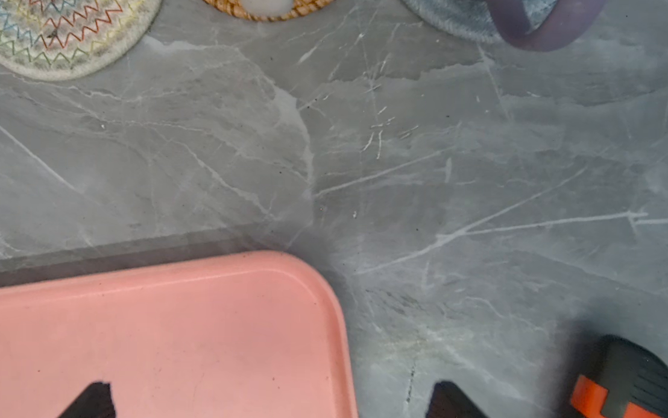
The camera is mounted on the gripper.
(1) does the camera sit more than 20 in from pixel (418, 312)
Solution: no
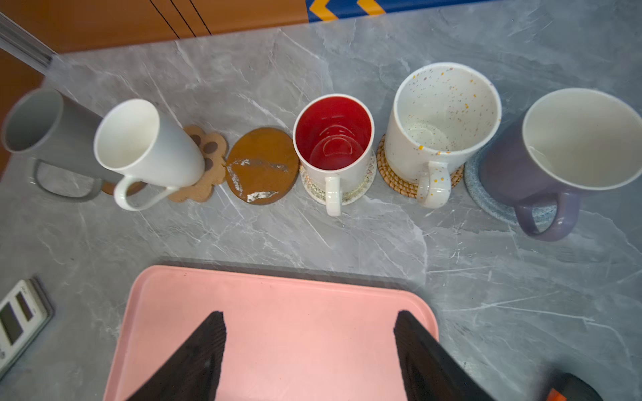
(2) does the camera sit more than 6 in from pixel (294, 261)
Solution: yes
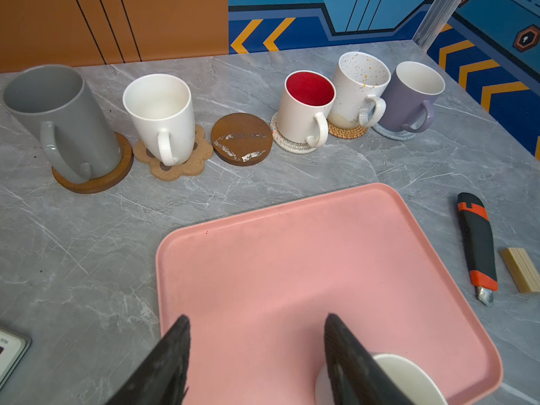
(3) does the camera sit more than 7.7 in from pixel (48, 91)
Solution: yes
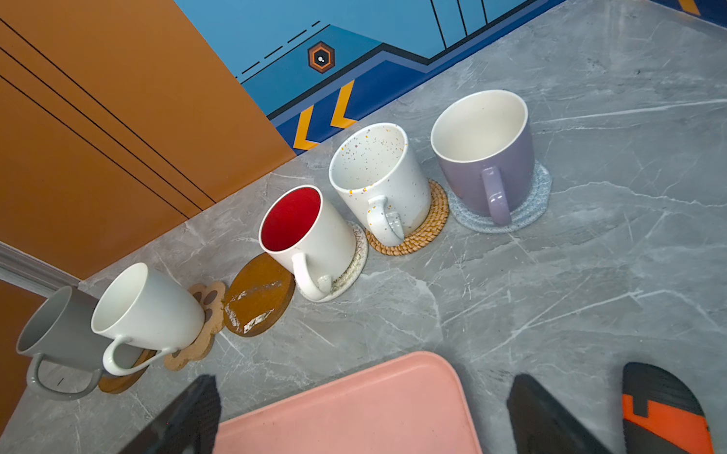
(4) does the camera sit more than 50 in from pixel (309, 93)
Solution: no
